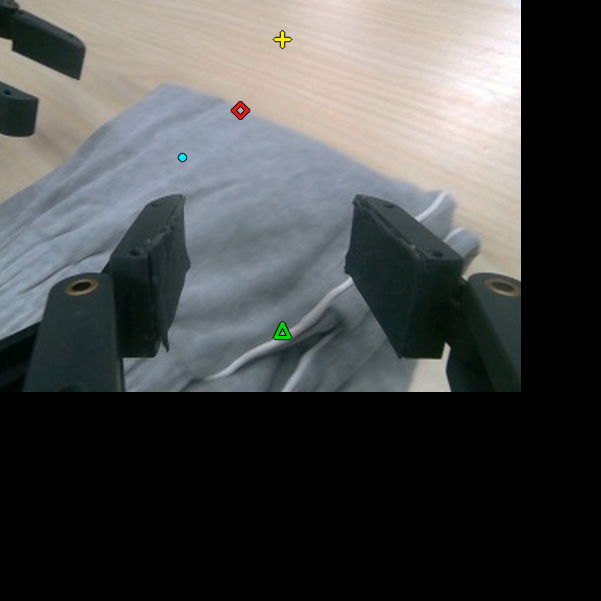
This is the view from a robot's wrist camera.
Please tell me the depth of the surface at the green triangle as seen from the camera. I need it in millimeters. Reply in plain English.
Roughly 162mm.

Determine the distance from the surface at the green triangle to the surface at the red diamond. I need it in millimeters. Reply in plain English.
It's about 154mm.

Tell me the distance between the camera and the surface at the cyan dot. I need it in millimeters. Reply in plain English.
230mm from the camera.

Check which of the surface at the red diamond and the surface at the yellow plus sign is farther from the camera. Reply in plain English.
The surface at the yellow plus sign is the more distant one.

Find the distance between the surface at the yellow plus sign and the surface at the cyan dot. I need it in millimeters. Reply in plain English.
My estimate is 154mm.

